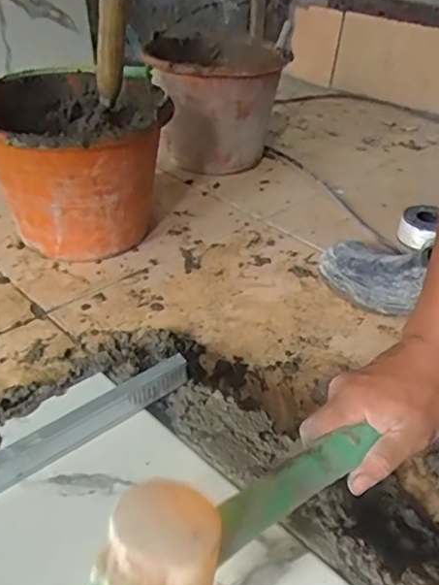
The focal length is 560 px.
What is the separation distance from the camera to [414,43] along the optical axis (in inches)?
56.81

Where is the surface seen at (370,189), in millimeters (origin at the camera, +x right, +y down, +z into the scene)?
(284, -189, 1066)

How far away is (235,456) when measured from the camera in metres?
0.458

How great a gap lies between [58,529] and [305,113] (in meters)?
1.226

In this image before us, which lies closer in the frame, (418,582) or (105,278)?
(418,582)

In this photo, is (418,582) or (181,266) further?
(181,266)

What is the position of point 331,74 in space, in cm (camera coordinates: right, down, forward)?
(30.5, -58.1, 157.4)

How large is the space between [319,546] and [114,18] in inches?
26.47

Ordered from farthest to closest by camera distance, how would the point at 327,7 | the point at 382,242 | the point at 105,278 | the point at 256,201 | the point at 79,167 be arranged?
the point at 327,7 > the point at 256,201 > the point at 382,242 > the point at 105,278 > the point at 79,167

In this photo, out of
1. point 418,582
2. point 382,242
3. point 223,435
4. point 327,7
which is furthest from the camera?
point 327,7

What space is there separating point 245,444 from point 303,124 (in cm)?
104.6

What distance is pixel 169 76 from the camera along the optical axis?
3.177 feet

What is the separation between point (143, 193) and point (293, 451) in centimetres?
49.7

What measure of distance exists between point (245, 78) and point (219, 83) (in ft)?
0.153

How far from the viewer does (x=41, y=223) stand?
2.545 ft

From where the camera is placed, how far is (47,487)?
431 mm

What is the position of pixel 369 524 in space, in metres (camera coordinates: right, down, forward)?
(0.124, 0.192, 0.438)

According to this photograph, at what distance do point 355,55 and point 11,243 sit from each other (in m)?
1.111

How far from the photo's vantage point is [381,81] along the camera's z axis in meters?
1.508

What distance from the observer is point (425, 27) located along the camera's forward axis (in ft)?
4.603

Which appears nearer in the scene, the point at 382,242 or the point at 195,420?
the point at 195,420

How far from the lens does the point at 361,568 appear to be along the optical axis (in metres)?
0.379

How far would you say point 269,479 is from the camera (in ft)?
1.031
